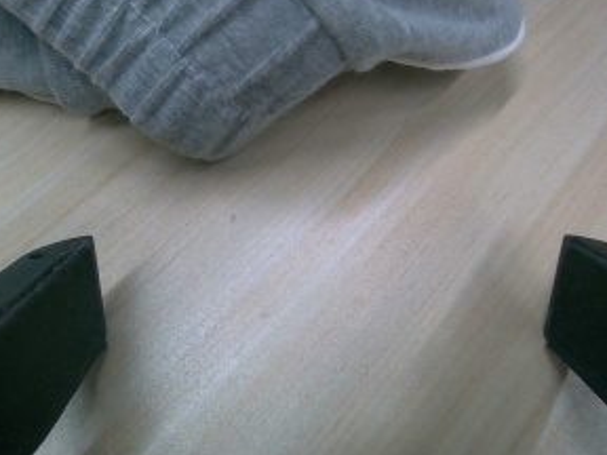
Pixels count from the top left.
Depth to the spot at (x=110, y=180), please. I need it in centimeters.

11.2 cm.

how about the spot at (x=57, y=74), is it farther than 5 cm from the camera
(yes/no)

Yes.

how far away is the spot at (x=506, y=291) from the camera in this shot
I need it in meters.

0.105 m.

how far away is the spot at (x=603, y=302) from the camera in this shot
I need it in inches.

2.7 in.

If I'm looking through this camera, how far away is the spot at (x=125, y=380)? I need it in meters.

0.092 m.

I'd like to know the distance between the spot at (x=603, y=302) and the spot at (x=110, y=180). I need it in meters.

0.105 m.

